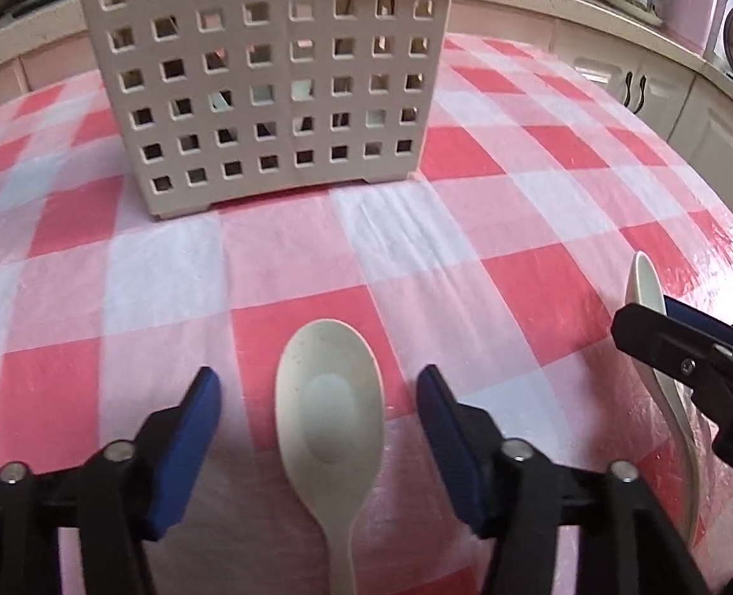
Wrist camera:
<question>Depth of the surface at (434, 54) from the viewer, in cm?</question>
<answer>14.7</answer>
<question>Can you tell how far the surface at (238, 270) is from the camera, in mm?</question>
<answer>160</answer>
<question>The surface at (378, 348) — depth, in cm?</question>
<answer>14.6</answer>
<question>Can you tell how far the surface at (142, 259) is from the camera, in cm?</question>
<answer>15.8</answer>
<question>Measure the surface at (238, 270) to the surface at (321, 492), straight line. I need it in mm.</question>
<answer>97</answer>
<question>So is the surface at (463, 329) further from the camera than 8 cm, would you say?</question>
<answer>Yep</answer>
